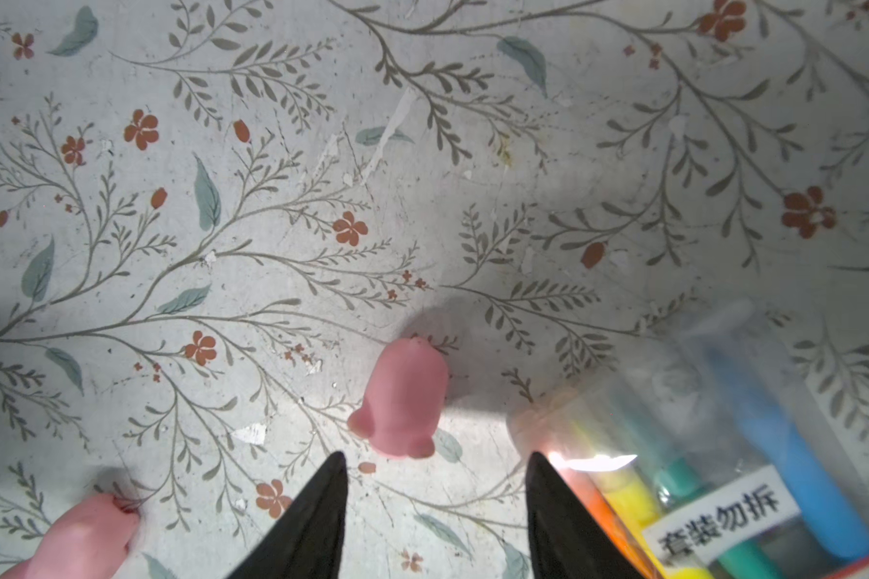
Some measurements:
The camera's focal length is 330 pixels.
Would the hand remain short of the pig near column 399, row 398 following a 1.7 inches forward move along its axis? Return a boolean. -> false
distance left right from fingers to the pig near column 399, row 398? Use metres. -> I'd say 0.012 metres left.
